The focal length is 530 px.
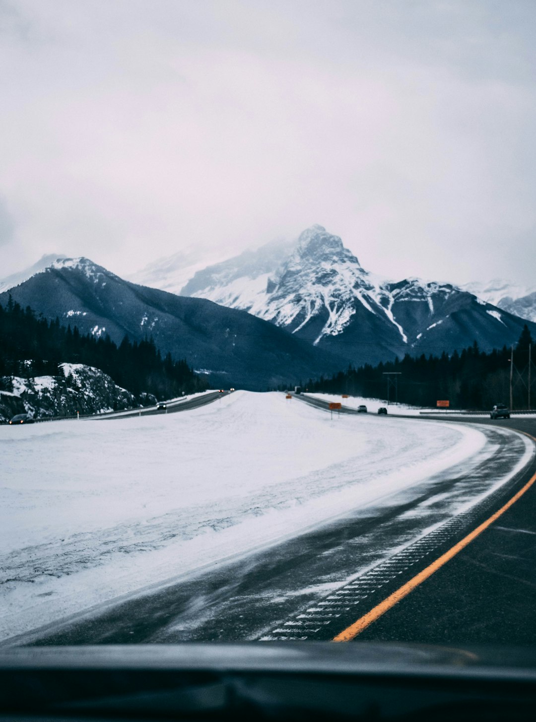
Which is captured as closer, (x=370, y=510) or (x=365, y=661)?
(x=365, y=661)

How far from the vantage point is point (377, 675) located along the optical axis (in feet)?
5.91

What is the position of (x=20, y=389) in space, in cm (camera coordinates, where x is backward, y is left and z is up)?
(-7069, 3289, -382)

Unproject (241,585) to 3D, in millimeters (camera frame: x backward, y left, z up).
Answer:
(-6133, 300, -2582)

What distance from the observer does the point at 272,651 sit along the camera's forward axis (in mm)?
2129

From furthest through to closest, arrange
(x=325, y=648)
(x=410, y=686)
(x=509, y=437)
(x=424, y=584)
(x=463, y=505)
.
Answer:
1. (x=509, y=437)
2. (x=463, y=505)
3. (x=424, y=584)
4. (x=325, y=648)
5. (x=410, y=686)

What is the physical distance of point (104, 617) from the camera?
208 inches

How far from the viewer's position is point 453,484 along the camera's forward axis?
46.8 ft

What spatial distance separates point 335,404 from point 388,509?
156 feet

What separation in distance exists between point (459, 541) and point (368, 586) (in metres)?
2.57

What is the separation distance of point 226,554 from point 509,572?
12.4 ft

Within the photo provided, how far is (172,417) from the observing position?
51.2 meters

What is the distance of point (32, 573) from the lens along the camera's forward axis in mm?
7035

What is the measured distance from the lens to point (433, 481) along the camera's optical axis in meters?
15.0

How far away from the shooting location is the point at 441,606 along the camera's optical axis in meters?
5.25

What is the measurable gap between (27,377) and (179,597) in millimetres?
81014

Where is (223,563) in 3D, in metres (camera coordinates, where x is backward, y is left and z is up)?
(-7.24, 0.61, -2.75)

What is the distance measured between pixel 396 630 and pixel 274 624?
107cm

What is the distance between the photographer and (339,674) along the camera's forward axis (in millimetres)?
1838

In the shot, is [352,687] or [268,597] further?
[268,597]

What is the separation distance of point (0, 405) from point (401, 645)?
64287 millimetres

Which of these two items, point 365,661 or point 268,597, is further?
point 268,597

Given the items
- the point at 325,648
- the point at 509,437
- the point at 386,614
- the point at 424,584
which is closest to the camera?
the point at 325,648
